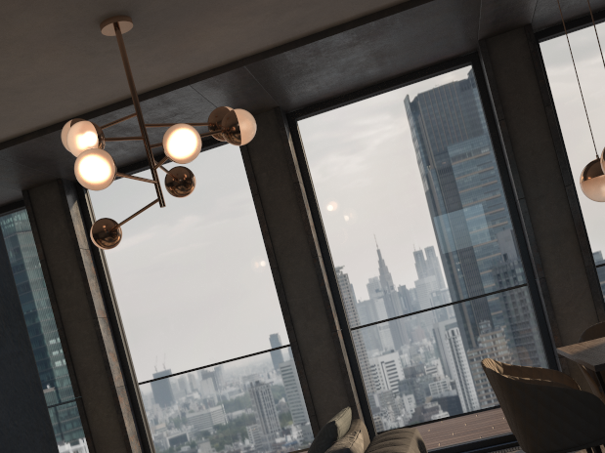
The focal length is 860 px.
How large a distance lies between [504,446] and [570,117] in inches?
99.8

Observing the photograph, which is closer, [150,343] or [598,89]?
[598,89]

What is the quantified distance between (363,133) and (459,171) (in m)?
0.82

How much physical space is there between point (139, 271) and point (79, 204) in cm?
78

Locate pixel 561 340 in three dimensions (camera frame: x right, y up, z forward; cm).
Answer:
(191, -84, 645)

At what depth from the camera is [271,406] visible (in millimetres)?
7043

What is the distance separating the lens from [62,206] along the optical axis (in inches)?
284

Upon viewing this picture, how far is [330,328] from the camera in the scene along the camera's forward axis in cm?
672

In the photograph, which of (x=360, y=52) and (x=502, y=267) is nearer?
(x=360, y=52)

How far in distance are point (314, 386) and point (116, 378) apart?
5.53 feet

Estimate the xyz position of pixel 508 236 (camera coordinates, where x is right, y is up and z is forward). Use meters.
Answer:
(1.58, -0.09, 6.85)

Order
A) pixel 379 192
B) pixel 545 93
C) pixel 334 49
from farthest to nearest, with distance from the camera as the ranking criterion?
pixel 379 192 > pixel 545 93 > pixel 334 49

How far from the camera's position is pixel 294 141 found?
716cm

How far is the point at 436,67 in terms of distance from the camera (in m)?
7.01

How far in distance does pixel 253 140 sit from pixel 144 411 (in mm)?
2462

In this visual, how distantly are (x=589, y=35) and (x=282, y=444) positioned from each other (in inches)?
154

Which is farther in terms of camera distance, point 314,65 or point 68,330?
point 68,330

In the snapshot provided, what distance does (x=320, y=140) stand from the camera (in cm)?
717

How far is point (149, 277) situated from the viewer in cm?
732

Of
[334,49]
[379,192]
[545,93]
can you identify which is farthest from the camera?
[379,192]

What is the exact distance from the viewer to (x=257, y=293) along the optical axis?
7145 millimetres

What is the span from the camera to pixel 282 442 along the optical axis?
7001mm

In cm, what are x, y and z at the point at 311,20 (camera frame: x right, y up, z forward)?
(4, 123, 550)
